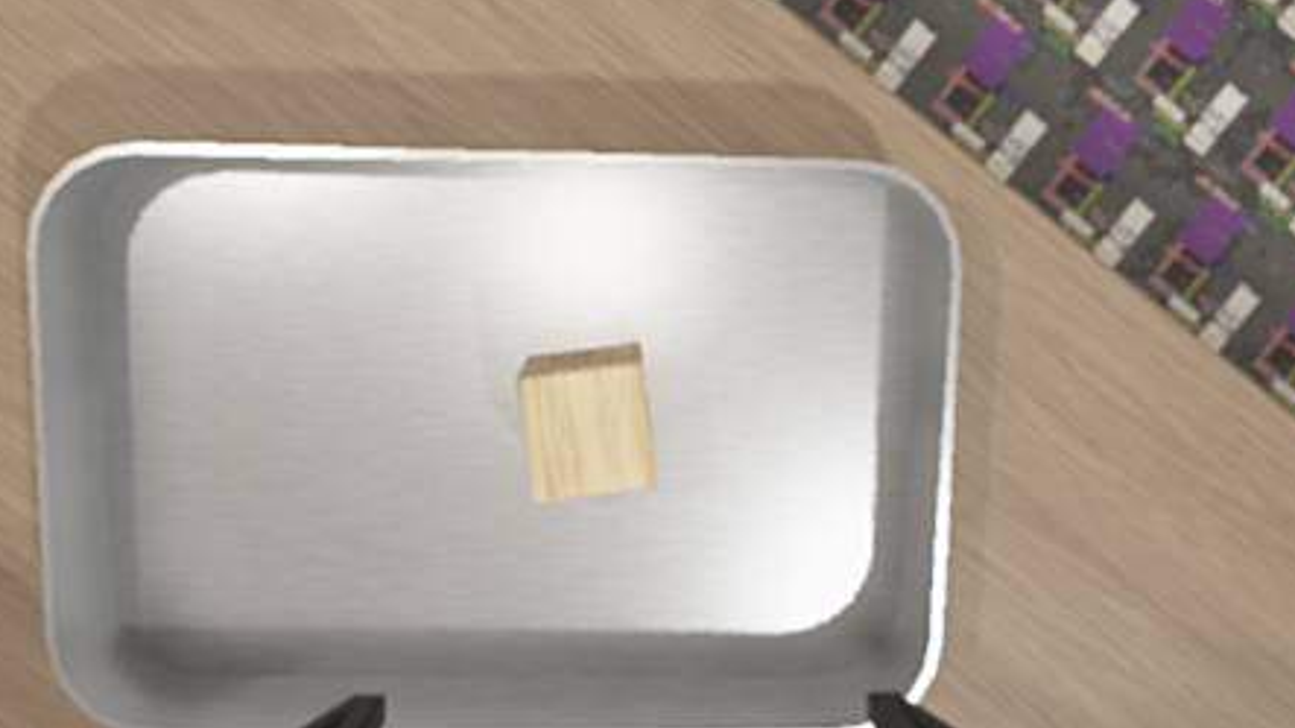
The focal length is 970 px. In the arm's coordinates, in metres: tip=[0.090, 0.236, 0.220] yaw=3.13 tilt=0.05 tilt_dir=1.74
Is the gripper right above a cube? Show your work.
Cube: pixel (586, 422)
Where the gripper would land: (625, 441)
Gap right in the picture ≈ -0.012 m
Gap up in the picture ≈ 0.006 m
Picture right, in the arm's axes = (cos(yaw), sin(yaw)) = (cos(3.13), sin(3.13)) = (-1.000, 0.012)
Picture up, in the arm's axes = (-sin(yaw), cos(yaw)) = (-0.012, -1.000)
Move = gap right × picture right + gap up × picture up = -0.012 × (-1.000, 0.012) + 0.006 × (-0.012, -1.000) = (0.012, -0.006) m
Goal = tip + move = (0.090, 0.236) + (0.012, -0.006) = (0.102, 0.230) m
Distance to move = √(0.012² + (-0.006)²) = 0.013 m
Lined up (within 0.02 m)? 0.013 < 0.02, so yes
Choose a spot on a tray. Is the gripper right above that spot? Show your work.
Tray: pixel (378, 451)
Where the gripper would land: (625, 441)
Gap right in the picture ≈ -0.084 m
Gap up in the picture ≈ -0.014 m
Picture right, in the arm's axes = (cos(yaw), sin(yaw)) = (cos(3.13), sin(3.13)) = (-1.000, 0.012)
Picture up, in the arm's axes = (-sin(yaw), cos(yaw)) = (-0.012, -1.000)
Move = gap right × picture right + gap up × picture up = -0.084 × (-1.000, 0.012) + (-0.014) × (-0.012, -1.000) = (0.084, 0.013) m
Goal = tip + move = (0.090, 0.236) + (0.084, 0.013) = (0.174, 0.249) m
Distance to move = √(0.084² + 0.013²) = 0.085 m
Lined up (within 0.02 m)? 0.085 ≥ 0.02, so no
